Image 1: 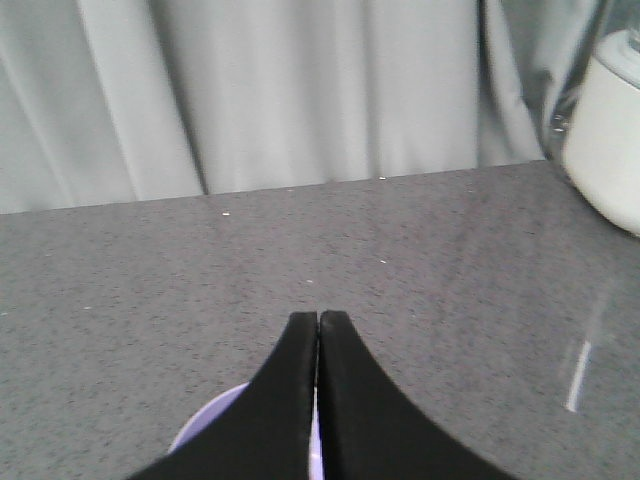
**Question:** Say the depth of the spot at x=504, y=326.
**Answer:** 46.3 centimeters

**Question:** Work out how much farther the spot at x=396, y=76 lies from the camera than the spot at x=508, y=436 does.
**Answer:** 23.0 centimeters

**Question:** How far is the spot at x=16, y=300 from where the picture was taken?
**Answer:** 57.0 centimeters

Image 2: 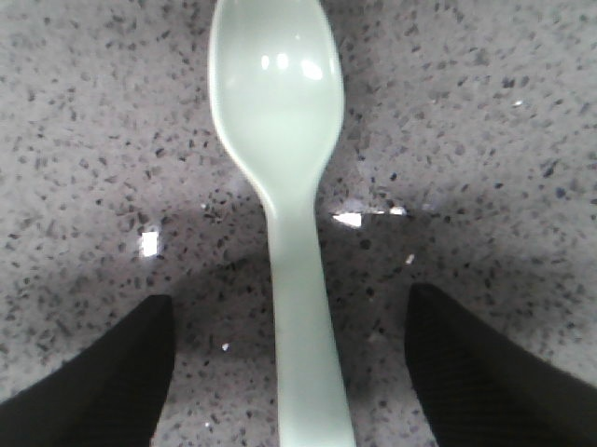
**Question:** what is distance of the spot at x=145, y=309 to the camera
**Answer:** 10.4 centimeters

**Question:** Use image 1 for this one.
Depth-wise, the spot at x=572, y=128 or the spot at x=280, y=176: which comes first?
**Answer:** The spot at x=572, y=128

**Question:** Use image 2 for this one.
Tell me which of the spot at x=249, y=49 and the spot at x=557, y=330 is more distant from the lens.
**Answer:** The spot at x=557, y=330

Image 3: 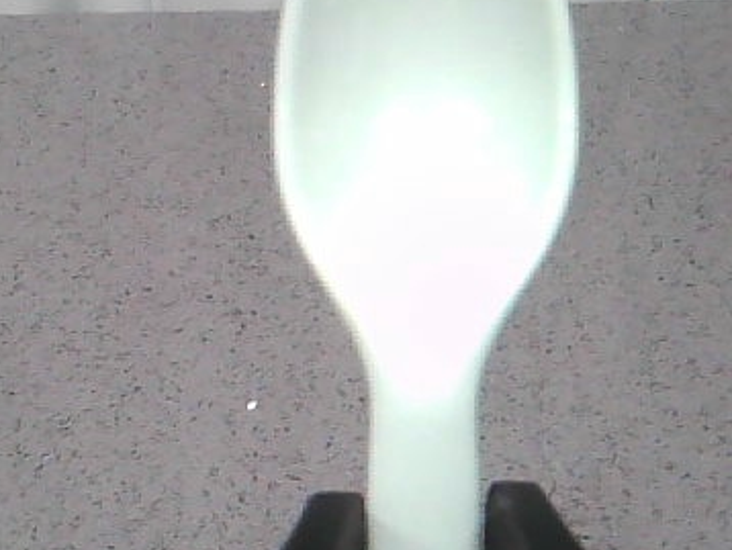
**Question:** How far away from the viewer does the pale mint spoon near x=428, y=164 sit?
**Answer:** 15.1 centimeters

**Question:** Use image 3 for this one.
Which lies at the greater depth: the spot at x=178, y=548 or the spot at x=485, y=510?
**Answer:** The spot at x=178, y=548

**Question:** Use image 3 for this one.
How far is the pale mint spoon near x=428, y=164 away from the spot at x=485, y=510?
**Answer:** 5.8 centimeters

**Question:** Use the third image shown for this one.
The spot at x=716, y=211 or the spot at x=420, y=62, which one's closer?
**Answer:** The spot at x=420, y=62

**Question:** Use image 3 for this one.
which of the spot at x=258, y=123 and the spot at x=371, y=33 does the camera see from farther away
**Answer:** The spot at x=258, y=123

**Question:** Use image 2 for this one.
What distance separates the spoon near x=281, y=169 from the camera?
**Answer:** 11.4 centimeters

